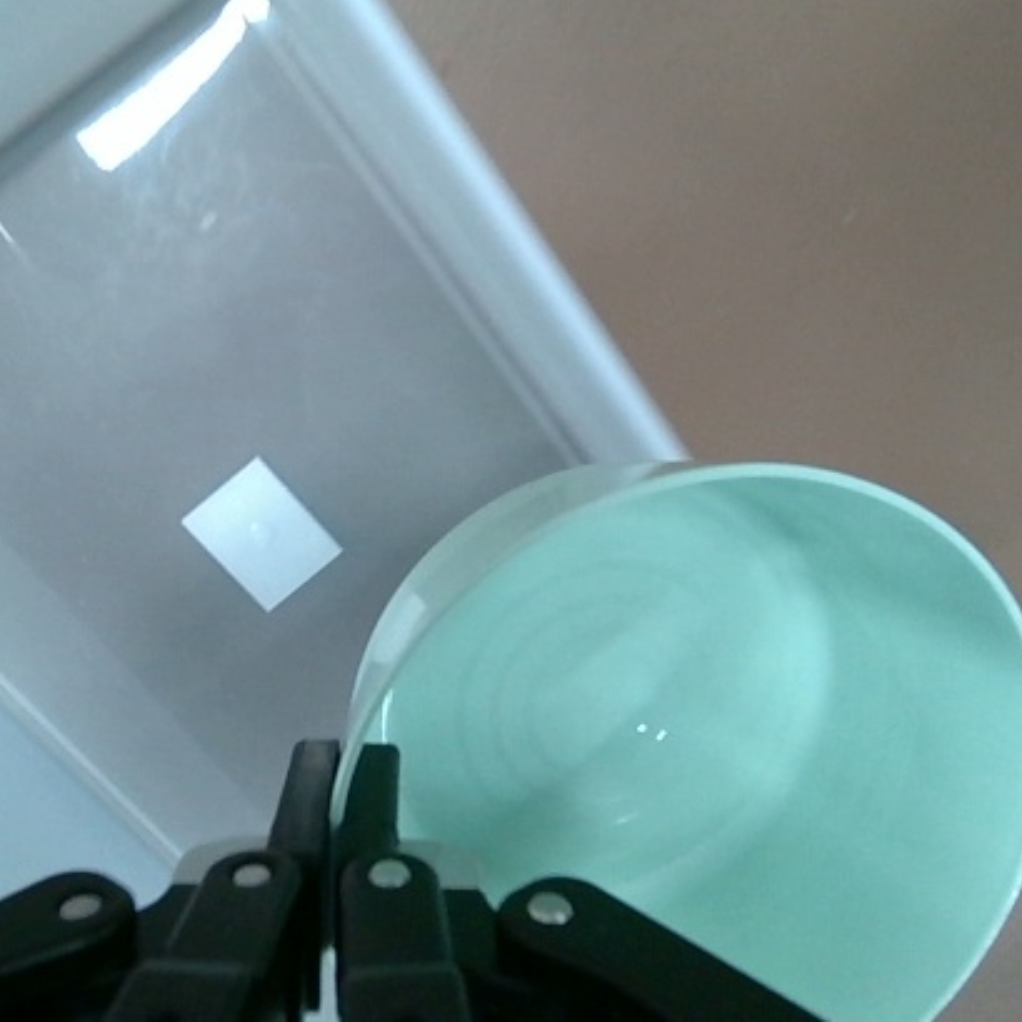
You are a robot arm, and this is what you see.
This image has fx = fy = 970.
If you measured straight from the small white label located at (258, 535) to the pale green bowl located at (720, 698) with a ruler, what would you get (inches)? ~7.3 in
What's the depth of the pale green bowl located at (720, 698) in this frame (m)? ~0.194 m
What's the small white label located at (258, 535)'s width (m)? ~0.045 m
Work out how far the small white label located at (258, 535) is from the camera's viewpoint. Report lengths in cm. ~33.9 cm
